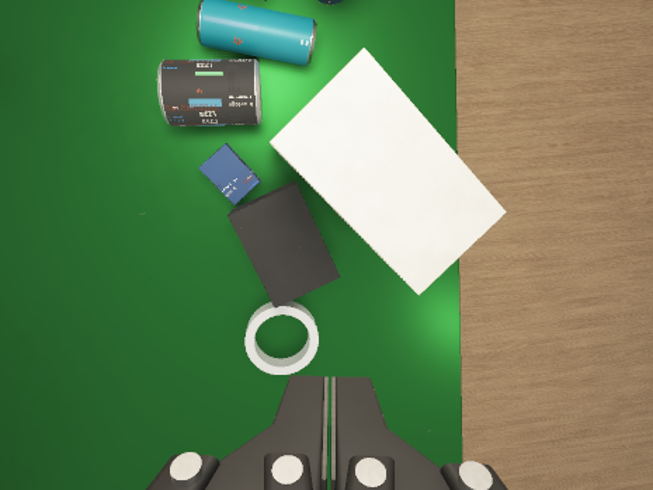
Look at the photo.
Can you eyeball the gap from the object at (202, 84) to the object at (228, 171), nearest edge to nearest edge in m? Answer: About 0.022 meters.
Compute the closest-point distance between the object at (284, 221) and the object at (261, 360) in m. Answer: About 0.009 meters.
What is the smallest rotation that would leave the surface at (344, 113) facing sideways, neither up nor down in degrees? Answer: About 90°.
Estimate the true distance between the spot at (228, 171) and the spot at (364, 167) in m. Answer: About 0.259 meters.
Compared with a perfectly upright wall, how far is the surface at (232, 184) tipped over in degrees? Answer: About 90°.
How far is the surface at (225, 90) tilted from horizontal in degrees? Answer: About 4°.
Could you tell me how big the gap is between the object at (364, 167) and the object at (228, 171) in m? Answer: About 0.040 meters.
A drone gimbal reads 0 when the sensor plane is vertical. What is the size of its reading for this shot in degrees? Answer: About 75°.
